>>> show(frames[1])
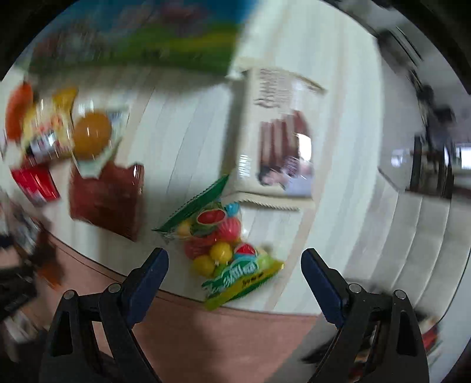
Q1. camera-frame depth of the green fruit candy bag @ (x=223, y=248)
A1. The camera is 13.4 cm from the green fruit candy bag @ (x=223, y=248).

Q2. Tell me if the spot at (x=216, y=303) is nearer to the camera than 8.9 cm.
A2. No.

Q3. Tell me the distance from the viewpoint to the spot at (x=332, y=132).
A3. The spot at (x=332, y=132) sits about 14.0 cm away.

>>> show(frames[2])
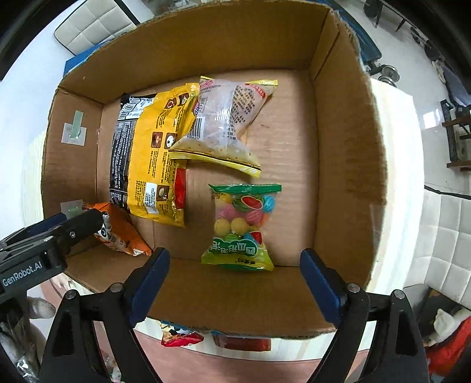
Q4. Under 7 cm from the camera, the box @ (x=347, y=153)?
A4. No.

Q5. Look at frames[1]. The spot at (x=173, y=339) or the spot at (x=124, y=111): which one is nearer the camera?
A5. The nearer one is the spot at (x=124, y=111).

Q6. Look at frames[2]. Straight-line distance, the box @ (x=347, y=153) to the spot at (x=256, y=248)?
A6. Roughly 11.4 cm in a straight line.

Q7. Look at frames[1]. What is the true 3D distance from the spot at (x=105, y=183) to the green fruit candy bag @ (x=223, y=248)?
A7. My estimate is 11.0 cm.

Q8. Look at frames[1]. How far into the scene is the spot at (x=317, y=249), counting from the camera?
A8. Looks like 15.4 cm.

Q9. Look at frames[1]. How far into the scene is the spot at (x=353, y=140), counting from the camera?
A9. 14.4 cm.

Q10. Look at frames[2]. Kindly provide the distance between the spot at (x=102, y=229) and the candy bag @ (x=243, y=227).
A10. ~16.3 cm

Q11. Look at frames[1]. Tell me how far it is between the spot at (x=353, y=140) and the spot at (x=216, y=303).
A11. ~20.1 cm

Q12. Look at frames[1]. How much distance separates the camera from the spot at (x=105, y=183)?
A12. 12.1 cm or so.

